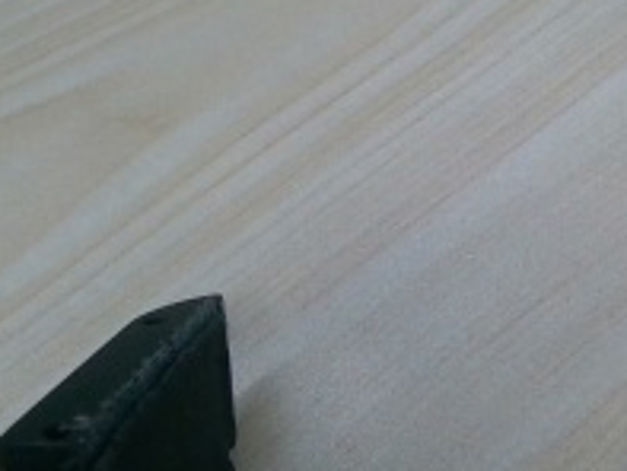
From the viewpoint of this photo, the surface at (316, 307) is 11.8 centimetres away.
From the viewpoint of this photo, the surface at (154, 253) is 12.9 centimetres away.
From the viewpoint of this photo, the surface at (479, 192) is 12.4 centimetres away.
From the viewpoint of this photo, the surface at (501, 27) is 14.5 centimetres away.
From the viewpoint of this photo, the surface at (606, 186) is 12.1 centimetres away.
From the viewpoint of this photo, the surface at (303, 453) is 10.5 centimetres away.
